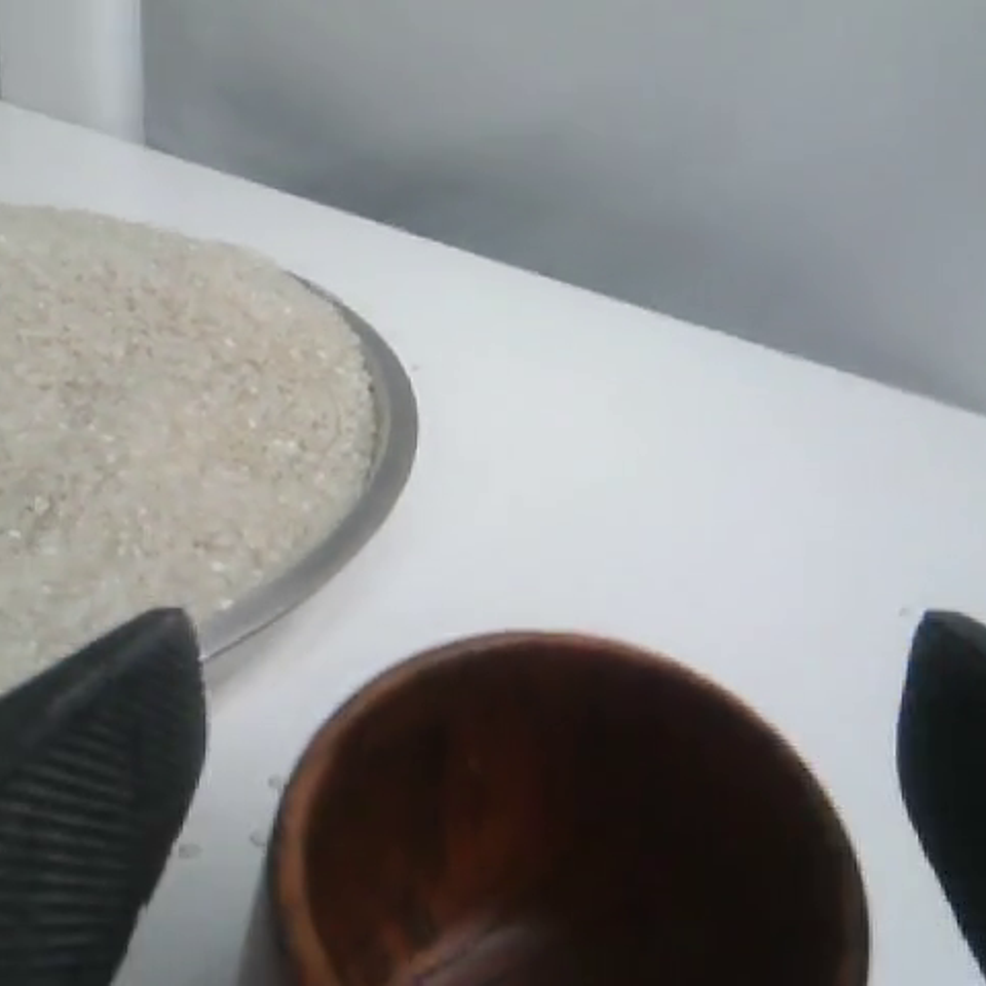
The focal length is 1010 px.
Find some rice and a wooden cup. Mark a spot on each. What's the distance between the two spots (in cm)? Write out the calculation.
Rice: pixel (132, 420), depth ≈ 26.8 cm
Wooden cup: pixel (533, 810), depth ≈ 15.9 cm
Difference across the image ≈ 12.4 cm
Depth difference = 26.8 − 15.9 = 10.9 cm
Straight-line distance = √(difference across the image² + depth difference²) = √(12.4² + 10.9²) = 16.5 cm
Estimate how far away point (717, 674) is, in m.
0.26
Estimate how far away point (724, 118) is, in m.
0.45
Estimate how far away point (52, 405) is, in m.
0.27
